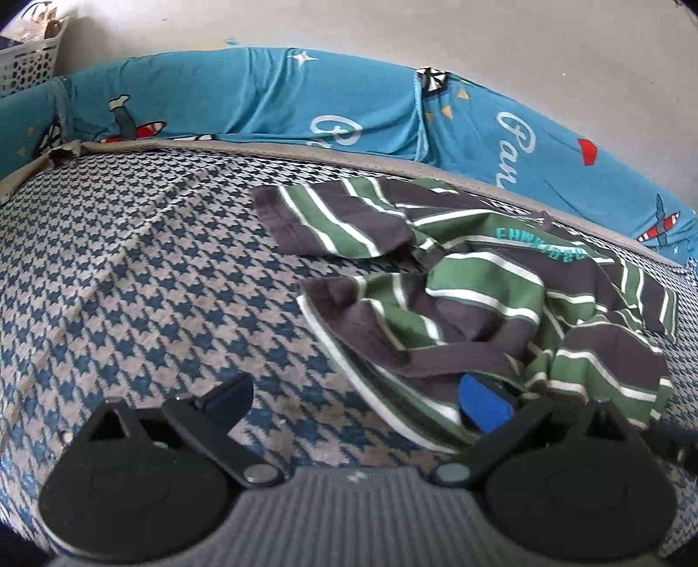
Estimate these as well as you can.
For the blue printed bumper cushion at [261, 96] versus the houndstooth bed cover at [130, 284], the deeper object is the blue printed bumper cushion.
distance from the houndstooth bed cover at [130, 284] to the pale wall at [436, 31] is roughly 23.9 inches
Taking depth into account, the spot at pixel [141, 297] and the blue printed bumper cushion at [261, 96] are 14.9 inches apart.
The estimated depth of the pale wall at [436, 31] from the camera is 16.6 inches.
